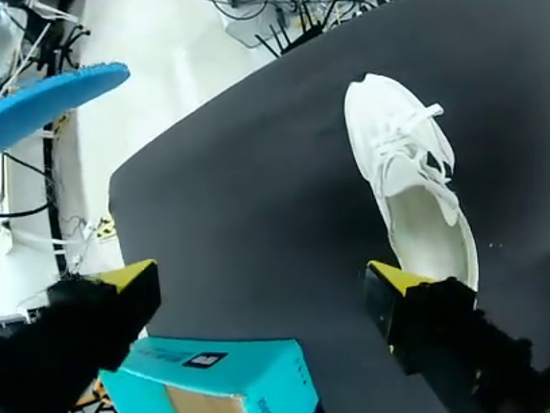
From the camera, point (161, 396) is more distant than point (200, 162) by 3 in.
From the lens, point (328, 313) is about 15 in away.
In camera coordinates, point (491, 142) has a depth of 10 in.
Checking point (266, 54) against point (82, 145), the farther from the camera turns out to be point (82, 145).
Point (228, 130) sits 17 in from the camera.
